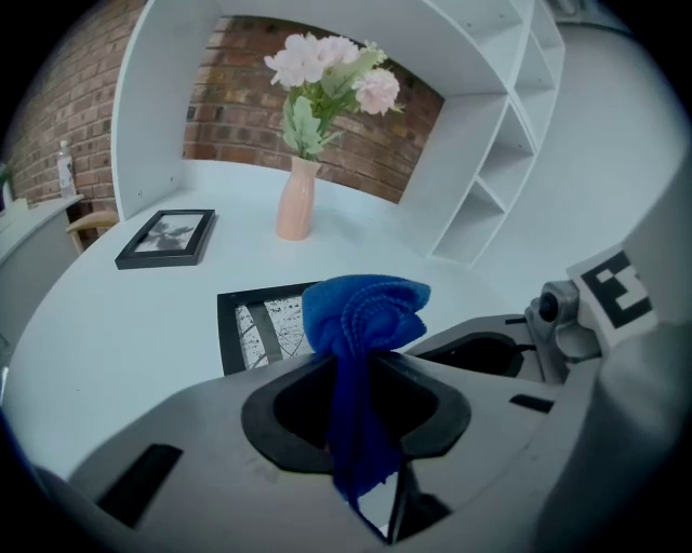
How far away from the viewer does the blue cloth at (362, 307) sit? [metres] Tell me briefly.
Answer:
That's 0.105 m.
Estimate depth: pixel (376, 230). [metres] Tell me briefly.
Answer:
0.463 m from the camera.
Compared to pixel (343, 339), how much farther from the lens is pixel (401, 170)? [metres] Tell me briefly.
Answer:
About 0.435 m.
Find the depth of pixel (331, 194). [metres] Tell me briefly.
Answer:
Depth: 0.461 m.
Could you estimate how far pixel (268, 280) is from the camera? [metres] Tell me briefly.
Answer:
Approximately 0.178 m.
